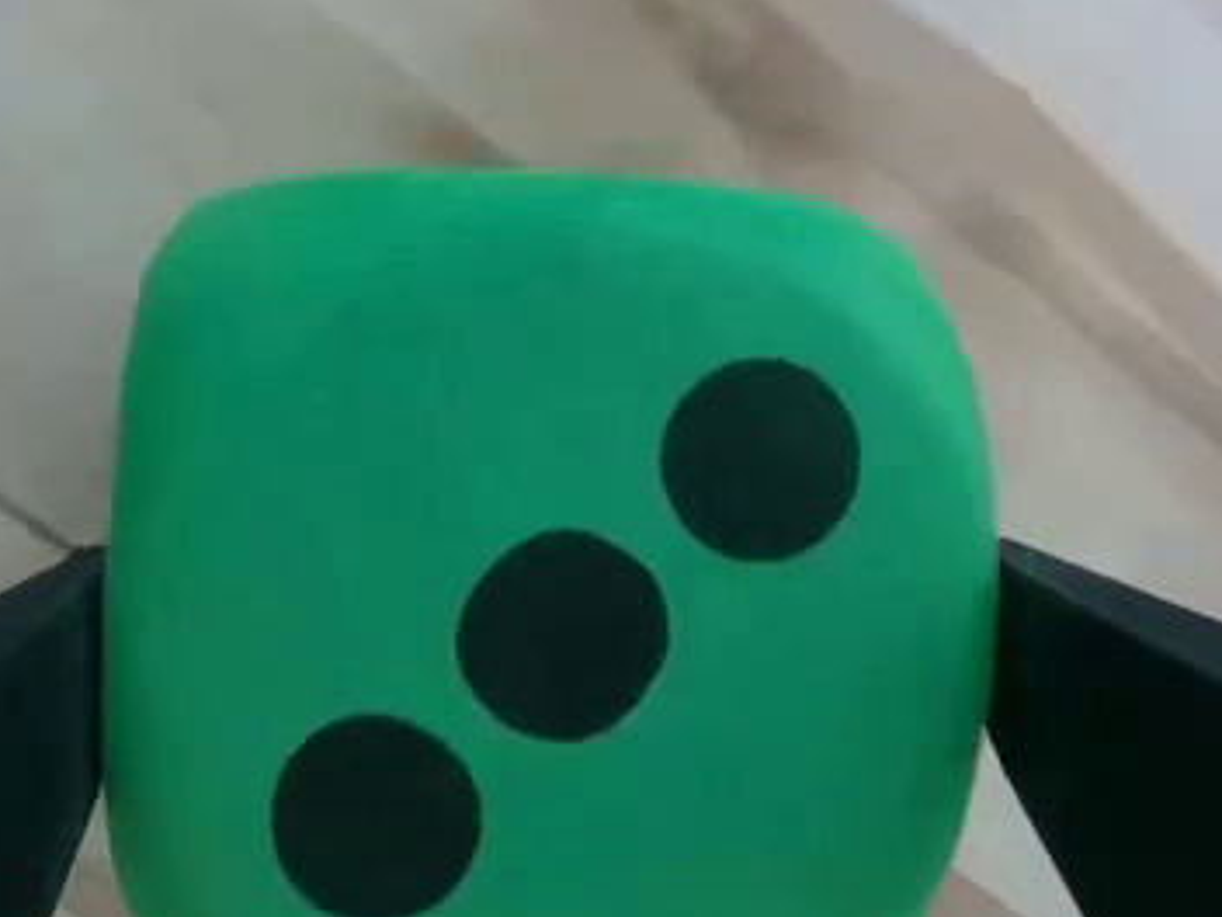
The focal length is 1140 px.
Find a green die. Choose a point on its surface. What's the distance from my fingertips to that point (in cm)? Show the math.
Where the fingertips would meet: pixel (578, 609), depth ≈ 10.9 cm
Green die: pixel (553, 540), depth ≈ 9.3 cm
Forward = object depth - fingertip depth = 9.3 - 10.9 = -1.6 cm
Right of the fingertips ≈ -0.4 cm
Down from the fingertips ≈ -0.8 cm
Straight-line distance = √(forward² + right² + down²) = √((-1.6)² + (-0.4)² + (-0.8)²) = 1.8 cm
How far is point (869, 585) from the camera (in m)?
0.10
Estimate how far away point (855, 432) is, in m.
0.10
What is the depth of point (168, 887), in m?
0.10
